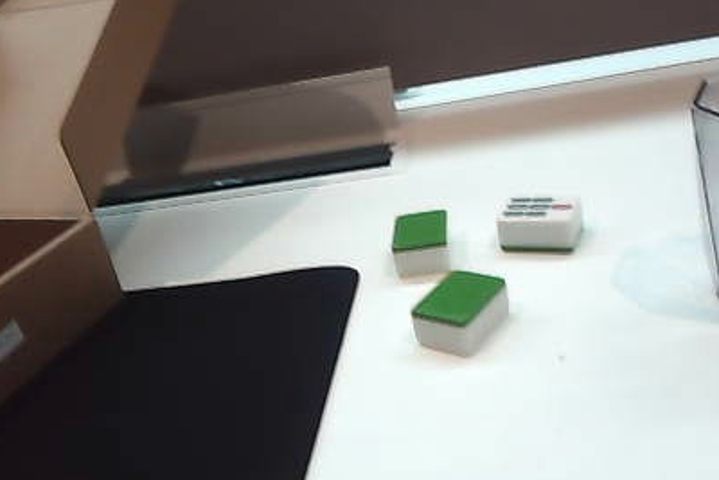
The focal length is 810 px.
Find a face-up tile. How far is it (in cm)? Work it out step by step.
Pixel: (540, 222)
Edge pixels: (497, 224), (581, 224)
Span in the image = 581 - 497 = 84 px
Actual span ≈ 4.8 cm
Distance from the camera = focal length × actual span / span in the image = 810 × 4.8 / 84 = 46.3 cm
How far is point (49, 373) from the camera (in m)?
0.466
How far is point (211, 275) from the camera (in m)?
0.539
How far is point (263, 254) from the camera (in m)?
0.553
